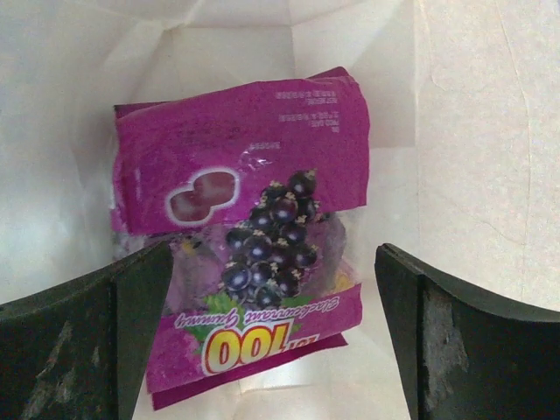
**Question:** Estimate depth: the spot at pixel [55, 143]. Give it in meters. Answer in JSON.
**Answer:** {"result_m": 0.173}

**Question:** What's the z-distance of the spot at pixel [198, 387] from the camera in meters? Answer in JSON.
**Answer:** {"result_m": 0.200}

**Question:** what is distance of the spot at pixel [189, 107] to the camera
Give it in meters. Answer in JSON.
**Answer:** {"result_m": 0.161}

**Question:** If you measured straight from the spot at pixel [50, 157] to the spot at pixel [198, 387] with a ruler, what would you get in meters? Answer in JSON.
**Answer:** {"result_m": 0.150}

**Question:** depth from camera for the spot at pixel [87, 97]
Give it in meters. Answer in JSON.
**Answer:** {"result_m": 0.179}

**Question:** What's the distance to the spot at pixel [13, 283] from the camera position in meters? Answer in JSON.
**Answer:** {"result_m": 0.169}

**Question:** Say whether the spot at pixel [144, 108] is located less than 0.29m from the camera that shot this. Answer in JSON.
**Answer:** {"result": true}

